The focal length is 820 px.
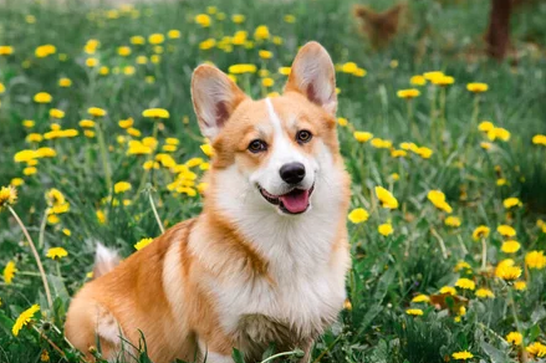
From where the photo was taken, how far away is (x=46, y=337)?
8.64 feet

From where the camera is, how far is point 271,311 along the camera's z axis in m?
2.44

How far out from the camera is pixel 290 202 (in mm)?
2465

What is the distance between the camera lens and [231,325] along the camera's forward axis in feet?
8.00

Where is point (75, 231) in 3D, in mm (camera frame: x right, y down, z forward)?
(-846, 215, 3496)

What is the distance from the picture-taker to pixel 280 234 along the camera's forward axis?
253 cm

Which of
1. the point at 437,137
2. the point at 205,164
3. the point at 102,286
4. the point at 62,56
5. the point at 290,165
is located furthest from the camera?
the point at 62,56

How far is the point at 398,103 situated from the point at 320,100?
2.50 meters

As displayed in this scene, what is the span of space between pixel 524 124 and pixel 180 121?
6.58ft

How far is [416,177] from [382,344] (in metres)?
1.50

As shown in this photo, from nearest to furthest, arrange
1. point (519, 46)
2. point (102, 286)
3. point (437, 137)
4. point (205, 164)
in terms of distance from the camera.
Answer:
point (102, 286) → point (205, 164) → point (437, 137) → point (519, 46)

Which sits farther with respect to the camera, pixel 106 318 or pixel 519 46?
pixel 519 46

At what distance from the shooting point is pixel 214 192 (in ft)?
8.55

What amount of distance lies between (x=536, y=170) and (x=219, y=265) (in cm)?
205

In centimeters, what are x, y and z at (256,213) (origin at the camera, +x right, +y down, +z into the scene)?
(-5, 10, 253)

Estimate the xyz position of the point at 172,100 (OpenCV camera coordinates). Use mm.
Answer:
(-619, -500, 5047)

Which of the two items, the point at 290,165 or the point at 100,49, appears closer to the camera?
the point at 290,165

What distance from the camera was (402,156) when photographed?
3947 millimetres

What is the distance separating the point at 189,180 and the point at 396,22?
11.0 feet

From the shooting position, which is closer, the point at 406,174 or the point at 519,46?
the point at 406,174

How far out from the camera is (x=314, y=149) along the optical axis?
2.59 metres

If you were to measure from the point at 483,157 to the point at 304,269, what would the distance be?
2.06 metres

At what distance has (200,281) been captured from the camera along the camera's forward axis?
2491 mm
